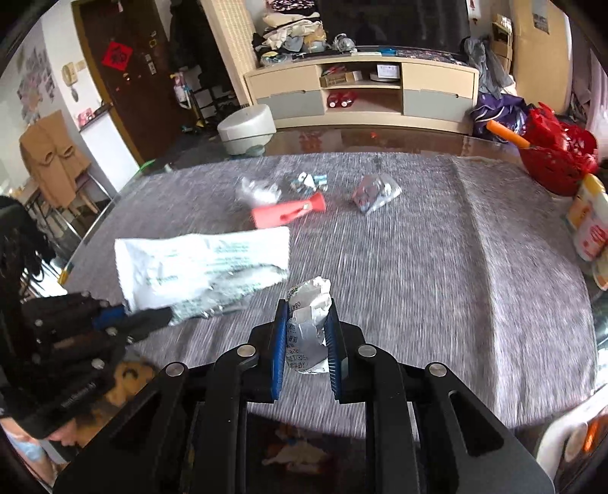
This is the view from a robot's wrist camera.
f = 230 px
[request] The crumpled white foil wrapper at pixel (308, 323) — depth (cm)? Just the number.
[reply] 9.8
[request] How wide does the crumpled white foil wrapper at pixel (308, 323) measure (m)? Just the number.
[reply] 0.016
